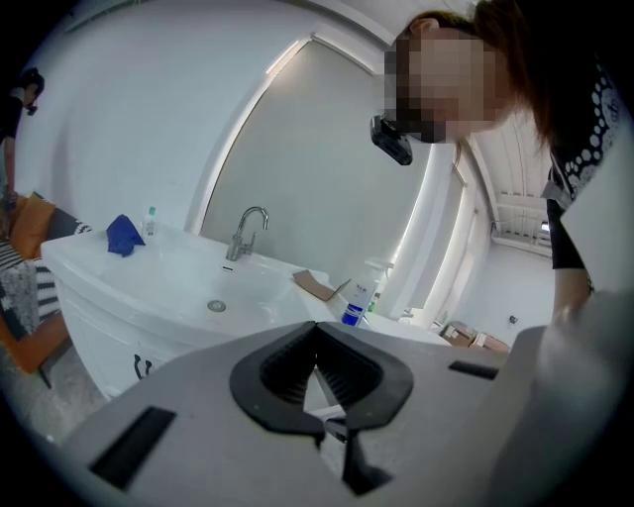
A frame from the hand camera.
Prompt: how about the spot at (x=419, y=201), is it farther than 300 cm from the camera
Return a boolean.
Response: false

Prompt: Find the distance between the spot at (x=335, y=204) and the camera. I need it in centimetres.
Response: approximately 99.6 cm

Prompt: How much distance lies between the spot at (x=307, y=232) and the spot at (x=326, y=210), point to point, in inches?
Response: approximately 7.7 in

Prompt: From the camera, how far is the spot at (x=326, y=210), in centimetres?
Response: approximately 98.3 cm

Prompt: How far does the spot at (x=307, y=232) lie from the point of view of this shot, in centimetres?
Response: approximately 97.1 cm

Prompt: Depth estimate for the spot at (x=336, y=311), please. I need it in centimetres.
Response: approximately 54.5 cm

